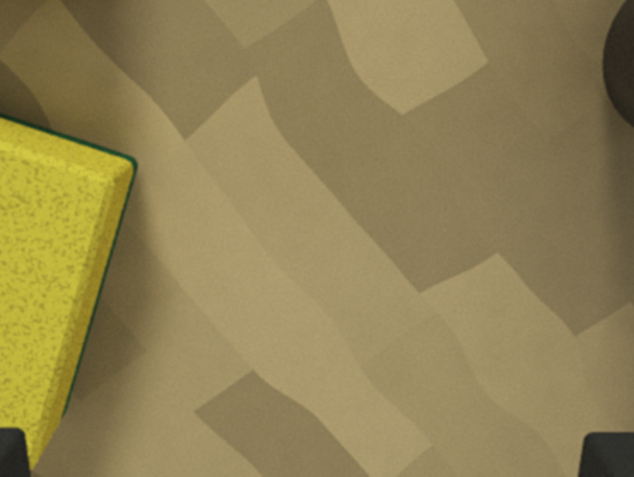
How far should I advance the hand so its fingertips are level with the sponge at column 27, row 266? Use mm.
86 mm in the pointing direction.
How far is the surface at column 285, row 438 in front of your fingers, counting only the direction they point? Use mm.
That'd be 120 mm.
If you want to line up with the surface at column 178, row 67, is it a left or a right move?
Left, I think.
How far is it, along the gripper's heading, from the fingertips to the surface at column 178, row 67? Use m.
About 0.121 m, forward only.
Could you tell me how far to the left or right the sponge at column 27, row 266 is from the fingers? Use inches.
For the sponge at column 27, row 266: 3.1 in left.
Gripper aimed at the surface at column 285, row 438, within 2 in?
no
